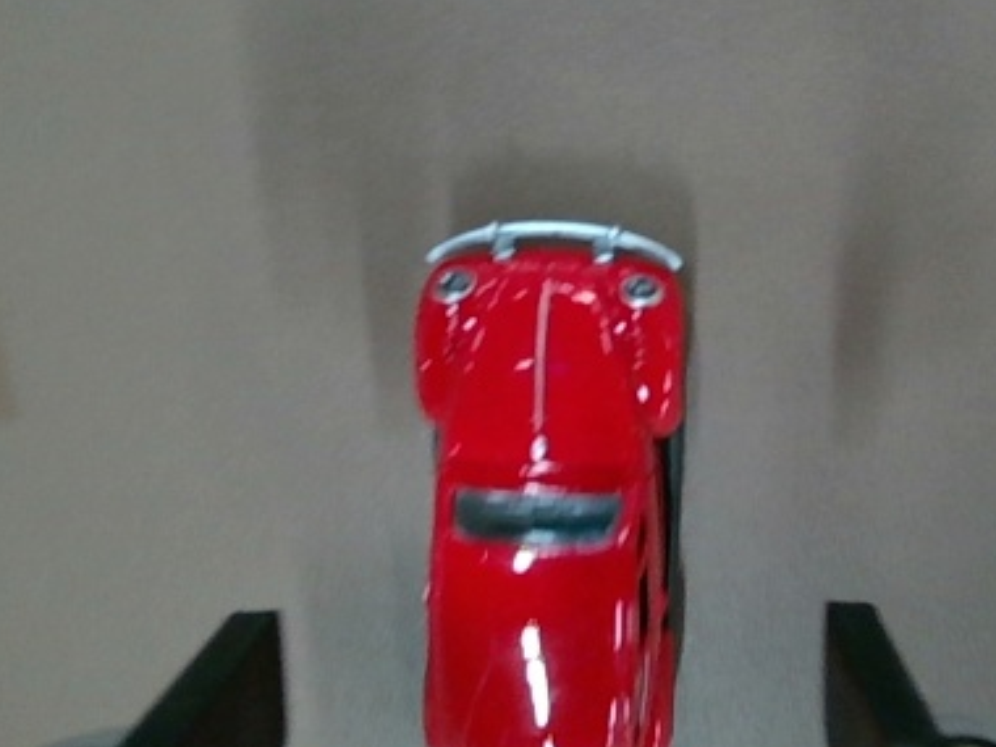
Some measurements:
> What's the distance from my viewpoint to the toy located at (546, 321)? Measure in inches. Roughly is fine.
It's roughly 6 inches from the lens.
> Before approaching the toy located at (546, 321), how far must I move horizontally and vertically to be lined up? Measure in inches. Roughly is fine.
0 inches left and 2 inches up, then it's aligned.
